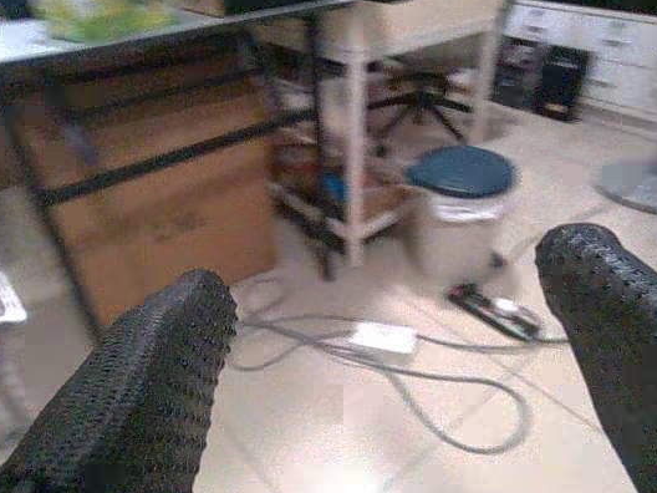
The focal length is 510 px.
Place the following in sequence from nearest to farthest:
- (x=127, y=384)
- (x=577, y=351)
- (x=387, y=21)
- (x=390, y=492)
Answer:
(x=127, y=384)
(x=577, y=351)
(x=390, y=492)
(x=387, y=21)

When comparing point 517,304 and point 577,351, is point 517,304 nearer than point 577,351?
No

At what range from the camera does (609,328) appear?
0.075m

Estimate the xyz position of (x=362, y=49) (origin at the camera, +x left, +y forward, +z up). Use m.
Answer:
(-0.072, 1.060, 0.413)

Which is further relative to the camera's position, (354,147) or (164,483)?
(354,147)

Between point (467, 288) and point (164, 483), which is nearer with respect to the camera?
point (164, 483)

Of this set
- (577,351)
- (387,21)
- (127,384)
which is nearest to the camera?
(127,384)

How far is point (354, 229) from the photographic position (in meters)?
1.293

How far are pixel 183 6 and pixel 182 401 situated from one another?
38.43 inches

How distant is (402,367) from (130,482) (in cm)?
106.7

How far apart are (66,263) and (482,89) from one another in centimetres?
115.0

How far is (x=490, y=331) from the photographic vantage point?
1162mm

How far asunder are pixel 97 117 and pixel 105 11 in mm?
216

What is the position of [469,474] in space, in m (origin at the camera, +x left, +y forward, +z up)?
(-0.252, 0.894, -0.408)

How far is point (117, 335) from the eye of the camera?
0.072 m

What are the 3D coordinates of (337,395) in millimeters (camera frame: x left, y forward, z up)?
(-19, 1037, -304)

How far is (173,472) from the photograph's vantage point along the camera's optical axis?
72 mm

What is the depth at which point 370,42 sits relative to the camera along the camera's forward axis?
1.068 m

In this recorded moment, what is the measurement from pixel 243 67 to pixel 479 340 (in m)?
0.784

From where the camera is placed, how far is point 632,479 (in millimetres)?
74

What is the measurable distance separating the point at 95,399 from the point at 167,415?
0.011m

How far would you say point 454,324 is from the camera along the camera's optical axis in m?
1.184

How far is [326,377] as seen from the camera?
107.2 cm
